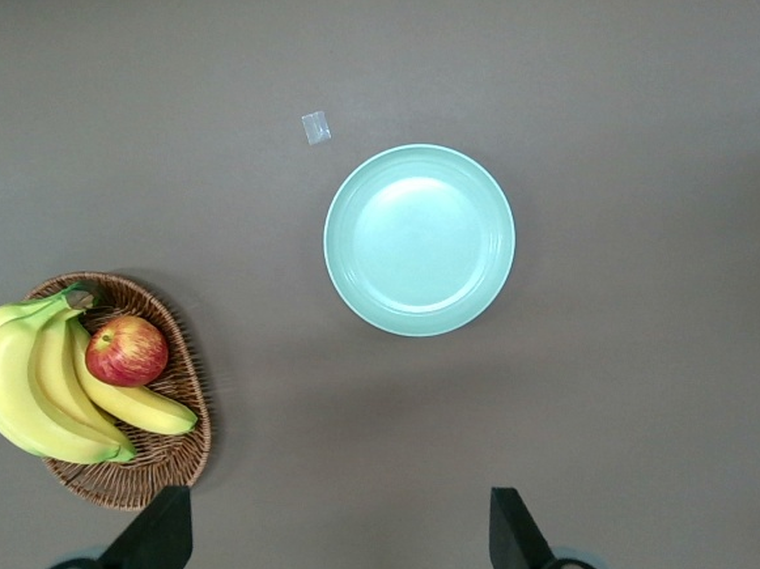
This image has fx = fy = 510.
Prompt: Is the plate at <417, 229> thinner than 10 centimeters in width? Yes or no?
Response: No.

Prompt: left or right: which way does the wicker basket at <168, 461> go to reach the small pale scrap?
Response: Right.

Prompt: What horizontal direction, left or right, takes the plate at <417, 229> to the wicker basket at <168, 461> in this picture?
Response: Left.

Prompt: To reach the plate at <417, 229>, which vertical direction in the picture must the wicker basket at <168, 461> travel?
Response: Up.

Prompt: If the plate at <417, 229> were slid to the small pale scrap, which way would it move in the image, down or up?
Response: Up.

